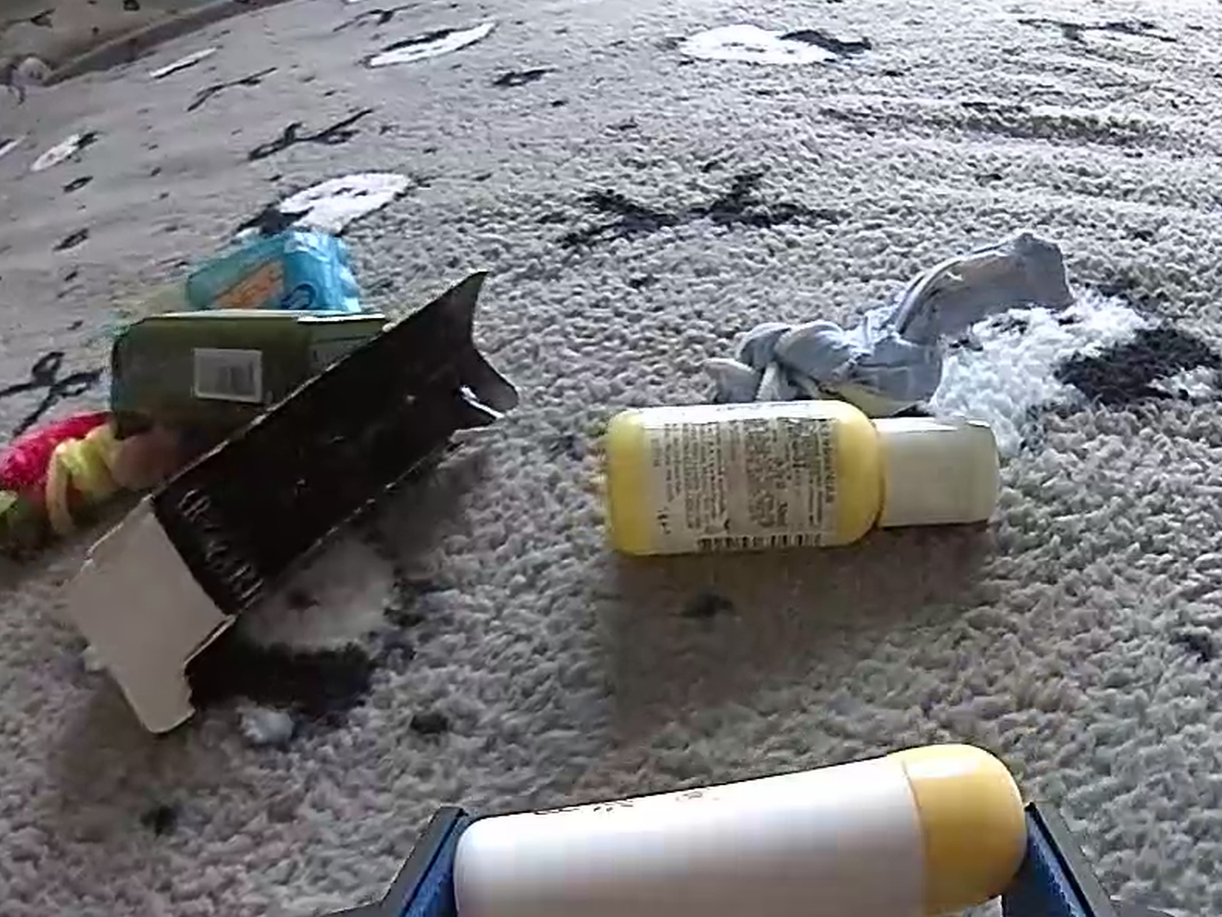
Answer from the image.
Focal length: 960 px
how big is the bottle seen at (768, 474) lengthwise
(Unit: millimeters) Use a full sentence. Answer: The maximum extent of the bottle seen at (768, 474) is roughly 82 mm.
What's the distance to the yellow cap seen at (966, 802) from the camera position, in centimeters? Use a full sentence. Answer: The yellow cap seen at (966, 802) has a depth from the camera of 10.4 cm.
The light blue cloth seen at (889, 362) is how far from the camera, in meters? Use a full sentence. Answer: The distance between the lens and the light blue cloth seen at (889, 362) is 0.213 m.
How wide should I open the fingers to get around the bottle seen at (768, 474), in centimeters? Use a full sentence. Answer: A grasp on the bottle seen at (768, 474) requires a jaw opening of about 2.9 cm.
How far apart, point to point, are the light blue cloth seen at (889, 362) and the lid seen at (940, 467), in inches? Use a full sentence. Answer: As the crow flies, the light blue cloth seen at (889, 362) to the lid seen at (940, 467) is 1.3 in.
